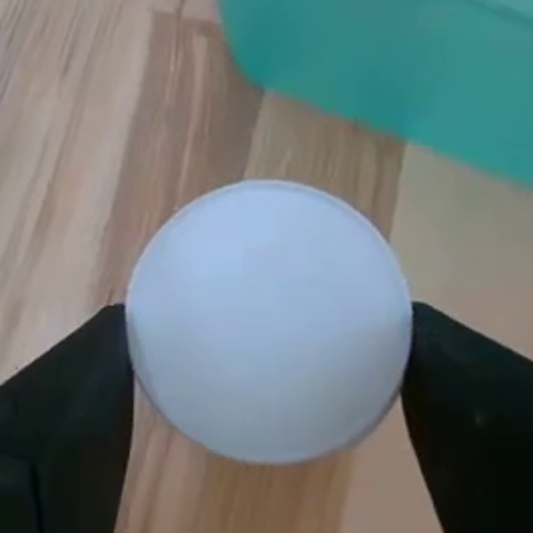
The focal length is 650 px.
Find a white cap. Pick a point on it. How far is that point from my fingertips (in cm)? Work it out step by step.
Where the fingertips would meet: pixel (274, 338), depth ≈ 11.0 cm
White cap: pixel (270, 308), depth ≈ 9.7 cm
Ahead = object depth − fingertip depth = 9.7 − 11.0 = -1.3 cm
Right of the fingertips ≈ -0.2 cm
Down from the fingertips ≈ -0.7 cm
Total distance = √(ahead² + right² + down²) = √((-1.3)² + (-0.2)² + (-0.7)²) = 1.5 cm
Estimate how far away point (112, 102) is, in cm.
19.9
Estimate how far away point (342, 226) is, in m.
0.100
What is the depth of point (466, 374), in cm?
8.1
